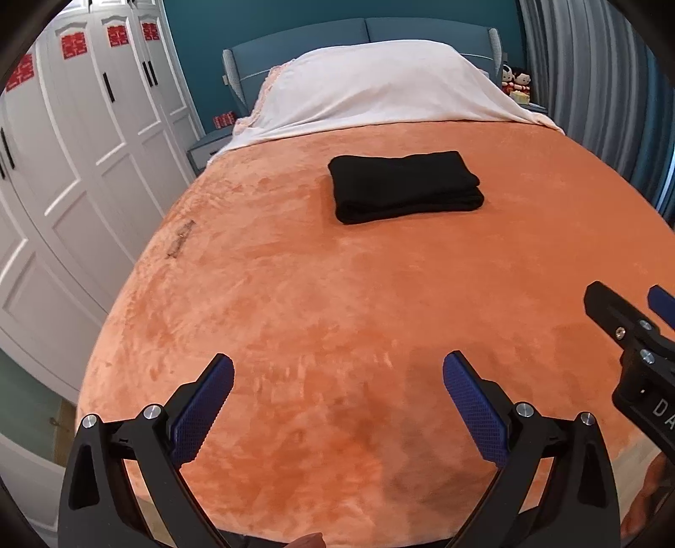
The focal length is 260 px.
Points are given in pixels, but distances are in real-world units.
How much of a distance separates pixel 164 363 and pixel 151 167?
1488 millimetres

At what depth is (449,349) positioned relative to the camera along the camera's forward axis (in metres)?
0.28

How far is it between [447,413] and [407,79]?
1.16 meters

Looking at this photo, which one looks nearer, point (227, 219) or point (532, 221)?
point (532, 221)

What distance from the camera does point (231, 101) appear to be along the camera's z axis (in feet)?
5.11

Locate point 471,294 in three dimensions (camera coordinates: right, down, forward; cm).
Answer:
(18.3, 1.6, 32.7)

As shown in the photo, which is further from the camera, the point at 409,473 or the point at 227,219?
the point at 227,219

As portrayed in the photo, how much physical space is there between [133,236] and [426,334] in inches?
58.14

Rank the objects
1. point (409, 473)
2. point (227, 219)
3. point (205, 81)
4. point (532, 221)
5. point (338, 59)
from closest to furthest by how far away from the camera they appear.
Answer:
point (409, 473) < point (532, 221) < point (227, 219) < point (338, 59) < point (205, 81)

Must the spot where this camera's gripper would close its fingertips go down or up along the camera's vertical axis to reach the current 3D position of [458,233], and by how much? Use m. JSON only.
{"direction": "up", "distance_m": 0.120}

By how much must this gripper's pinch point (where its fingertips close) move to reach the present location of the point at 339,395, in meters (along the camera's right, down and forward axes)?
(0.002, 0.089, 0.138)

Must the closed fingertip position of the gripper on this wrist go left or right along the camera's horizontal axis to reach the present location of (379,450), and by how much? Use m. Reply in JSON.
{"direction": "right", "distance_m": 0.041}

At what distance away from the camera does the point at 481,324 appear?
0.965ft

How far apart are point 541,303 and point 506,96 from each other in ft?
3.99

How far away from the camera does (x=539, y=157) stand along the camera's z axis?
593 millimetres

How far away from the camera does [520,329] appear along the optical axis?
0.28 m

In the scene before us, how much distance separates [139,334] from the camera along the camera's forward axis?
1.242 ft

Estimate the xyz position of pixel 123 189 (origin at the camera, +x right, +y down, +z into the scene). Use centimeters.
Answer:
(-115.1, -49.9, 97.9)

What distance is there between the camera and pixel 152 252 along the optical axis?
0.56 metres

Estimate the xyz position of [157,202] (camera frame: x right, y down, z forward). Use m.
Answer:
(-1.113, -0.492, 1.272)

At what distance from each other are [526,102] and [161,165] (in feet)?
8.73

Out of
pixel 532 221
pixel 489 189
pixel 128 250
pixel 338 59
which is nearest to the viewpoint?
pixel 532 221

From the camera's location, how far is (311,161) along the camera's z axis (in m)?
0.73

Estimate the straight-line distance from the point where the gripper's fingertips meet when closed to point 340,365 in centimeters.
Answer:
17.6

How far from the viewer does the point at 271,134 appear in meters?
1.01

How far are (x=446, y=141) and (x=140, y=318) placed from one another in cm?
96.1

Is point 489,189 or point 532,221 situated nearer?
point 532,221
